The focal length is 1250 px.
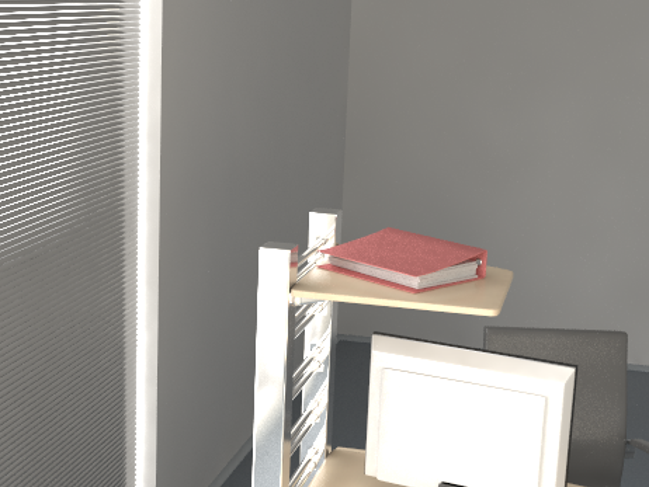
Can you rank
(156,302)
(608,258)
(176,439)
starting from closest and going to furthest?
1. (156,302)
2. (176,439)
3. (608,258)

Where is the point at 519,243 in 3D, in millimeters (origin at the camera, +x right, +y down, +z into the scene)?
(1147, 0, 7293)

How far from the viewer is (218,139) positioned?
5.03m

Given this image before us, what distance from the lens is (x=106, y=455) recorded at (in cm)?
433

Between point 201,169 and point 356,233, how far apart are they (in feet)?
9.03

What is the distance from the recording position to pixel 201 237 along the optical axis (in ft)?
16.2

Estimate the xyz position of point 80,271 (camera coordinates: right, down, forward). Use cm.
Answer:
(-77, 9, 399)

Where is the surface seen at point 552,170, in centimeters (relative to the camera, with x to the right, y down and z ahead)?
(132, -42, 717)

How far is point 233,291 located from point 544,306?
2.56m

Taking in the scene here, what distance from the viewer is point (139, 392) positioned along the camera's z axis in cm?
459

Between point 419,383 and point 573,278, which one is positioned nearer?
point 419,383

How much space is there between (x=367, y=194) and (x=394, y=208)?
181 mm

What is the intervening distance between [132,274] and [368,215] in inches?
126

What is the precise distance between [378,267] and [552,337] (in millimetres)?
1434

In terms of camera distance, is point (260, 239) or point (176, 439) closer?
point (176, 439)

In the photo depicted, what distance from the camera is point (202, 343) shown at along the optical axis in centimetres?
506

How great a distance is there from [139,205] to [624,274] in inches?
144

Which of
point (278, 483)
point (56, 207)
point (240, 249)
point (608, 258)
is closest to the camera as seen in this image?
point (278, 483)

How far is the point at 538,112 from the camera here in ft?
23.4

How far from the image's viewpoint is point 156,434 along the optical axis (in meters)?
4.61

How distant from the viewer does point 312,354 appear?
327 cm

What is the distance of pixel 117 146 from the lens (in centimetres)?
419

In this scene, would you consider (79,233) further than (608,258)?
No
